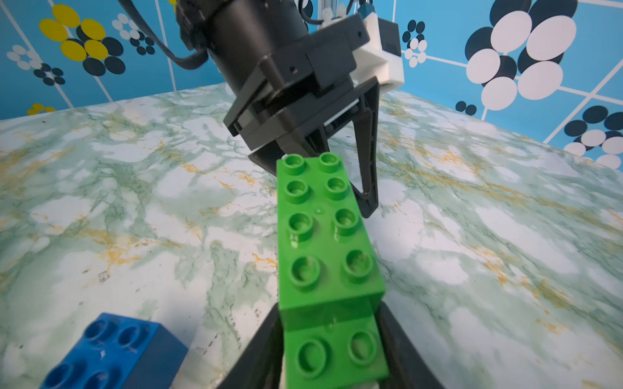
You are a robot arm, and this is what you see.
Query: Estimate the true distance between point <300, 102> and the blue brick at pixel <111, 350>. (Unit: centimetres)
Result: Best guess: 13.5 centimetres.
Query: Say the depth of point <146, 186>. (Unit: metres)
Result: Its depth is about 0.232 metres.
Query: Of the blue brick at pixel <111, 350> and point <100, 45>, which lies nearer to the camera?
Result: The nearer one is the blue brick at pixel <111, 350>.
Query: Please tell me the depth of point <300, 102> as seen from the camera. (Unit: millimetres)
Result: 106 millimetres.
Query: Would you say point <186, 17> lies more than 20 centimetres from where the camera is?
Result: No.
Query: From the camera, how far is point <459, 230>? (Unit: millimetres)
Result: I'd estimate 209 millimetres.
